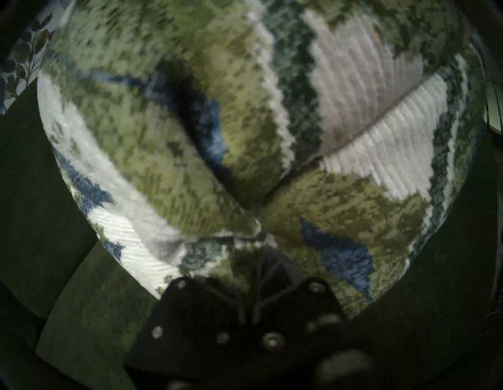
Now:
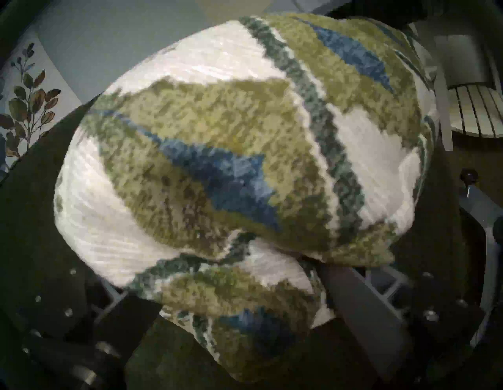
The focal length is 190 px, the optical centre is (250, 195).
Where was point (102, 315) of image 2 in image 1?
on the gripper
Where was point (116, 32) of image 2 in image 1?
out of view
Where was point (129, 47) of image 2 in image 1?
out of view
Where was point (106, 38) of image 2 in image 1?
out of view
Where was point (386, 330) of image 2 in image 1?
on the gripper
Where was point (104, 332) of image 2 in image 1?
on the gripper
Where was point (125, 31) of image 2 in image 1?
out of view
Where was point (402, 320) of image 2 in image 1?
on the gripper
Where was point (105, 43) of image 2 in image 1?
out of view
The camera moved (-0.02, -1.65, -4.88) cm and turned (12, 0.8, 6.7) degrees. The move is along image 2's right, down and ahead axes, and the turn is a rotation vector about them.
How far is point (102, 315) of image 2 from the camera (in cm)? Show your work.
Match in image 1: it moves with the camera, so can't triangulate
Depth by eye ≈ 5.2 cm
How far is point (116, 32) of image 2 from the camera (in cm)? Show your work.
Match in image 1: out of view, so can't triangulate
Depth by eye ≈ 79.6 cm
